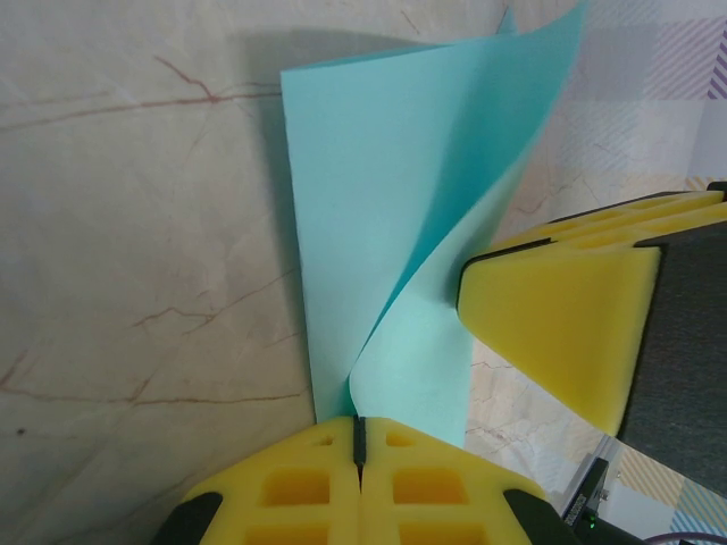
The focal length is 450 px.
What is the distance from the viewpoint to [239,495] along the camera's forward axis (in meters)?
0.06

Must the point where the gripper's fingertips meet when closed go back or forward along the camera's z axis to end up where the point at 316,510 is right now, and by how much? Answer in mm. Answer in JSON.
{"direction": "back", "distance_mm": 34}

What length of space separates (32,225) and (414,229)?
2.52 inches

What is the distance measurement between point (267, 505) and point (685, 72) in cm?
40.5

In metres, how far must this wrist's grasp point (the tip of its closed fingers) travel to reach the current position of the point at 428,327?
0.03

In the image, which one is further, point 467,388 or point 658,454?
point 467,388

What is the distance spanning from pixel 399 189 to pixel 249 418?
49mm

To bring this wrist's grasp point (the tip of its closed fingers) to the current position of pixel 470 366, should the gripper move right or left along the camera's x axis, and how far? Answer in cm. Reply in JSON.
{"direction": "right", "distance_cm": 3.2}

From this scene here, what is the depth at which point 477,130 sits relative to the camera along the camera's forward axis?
0.10 meters

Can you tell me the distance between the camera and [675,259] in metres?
0.07

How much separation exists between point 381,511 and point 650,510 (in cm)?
75.3

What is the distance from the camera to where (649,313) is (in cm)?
7.4

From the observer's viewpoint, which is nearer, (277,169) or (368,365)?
(277,169)

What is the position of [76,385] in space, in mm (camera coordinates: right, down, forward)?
(-32, 13, 51)

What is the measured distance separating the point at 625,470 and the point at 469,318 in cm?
70.0

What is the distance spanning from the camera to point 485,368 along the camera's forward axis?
14.9 centimetres

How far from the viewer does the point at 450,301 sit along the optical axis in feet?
0.35

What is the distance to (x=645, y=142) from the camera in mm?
271

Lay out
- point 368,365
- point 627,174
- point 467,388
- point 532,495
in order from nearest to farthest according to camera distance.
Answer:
point 532,495 → point 368,365 → point 467,388 → point 627,174

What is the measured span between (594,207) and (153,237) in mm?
211

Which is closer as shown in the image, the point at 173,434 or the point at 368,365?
the point at 173,434

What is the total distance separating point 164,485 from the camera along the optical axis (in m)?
0.06

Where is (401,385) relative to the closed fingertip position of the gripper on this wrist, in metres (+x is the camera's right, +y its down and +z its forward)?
(0.010, -0.009, 0.011)

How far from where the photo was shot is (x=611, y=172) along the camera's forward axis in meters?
0.22

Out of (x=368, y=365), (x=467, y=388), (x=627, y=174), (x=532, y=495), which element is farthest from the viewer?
(x=627, y=174)

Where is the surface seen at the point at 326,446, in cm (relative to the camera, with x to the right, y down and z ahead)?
(-0.5, 3.0, 7.7)

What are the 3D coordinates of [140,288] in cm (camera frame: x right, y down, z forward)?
(-2.6, 0.2, 5.4)
